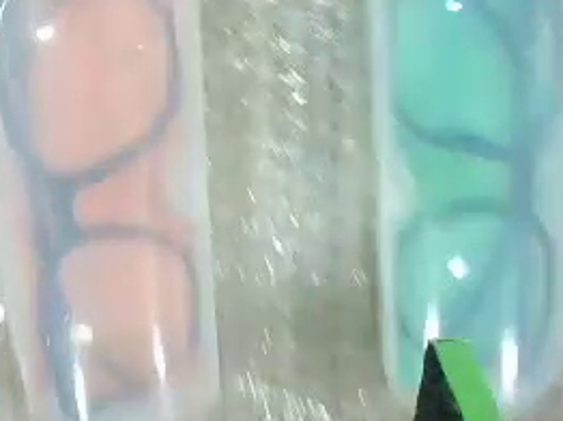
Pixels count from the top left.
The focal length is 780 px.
Operator: In this photo, does the spot at pixel (377, 400) lie less than 20 cm from the point the shot was taken from?
1. No 2. Yes
Robot: 1.
Operator: How far from the camera would you say the spot at pixel (336, 213) is?
1. 24 cm 2. 16 cm
Robot: 1.
Operator: What's the range from the camera to the spot at pixel (398, 293)?
1. 12 cm 2. 17 cm 3. 24 cm
Robot: 3.
